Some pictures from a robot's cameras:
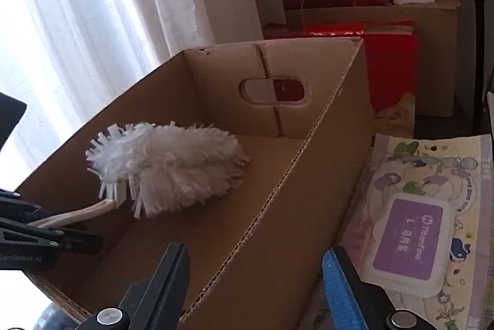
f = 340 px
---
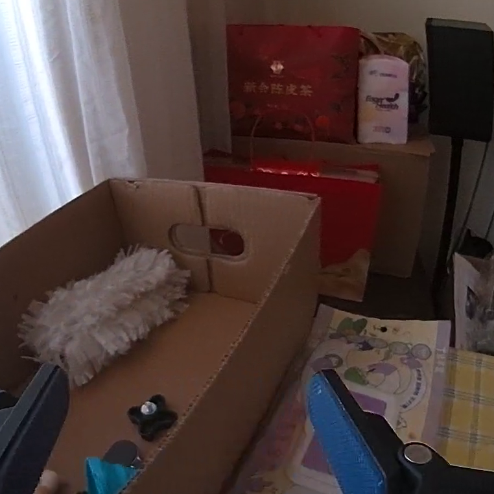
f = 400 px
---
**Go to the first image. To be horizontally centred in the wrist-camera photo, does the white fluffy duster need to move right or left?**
right

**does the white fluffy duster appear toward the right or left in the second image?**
left

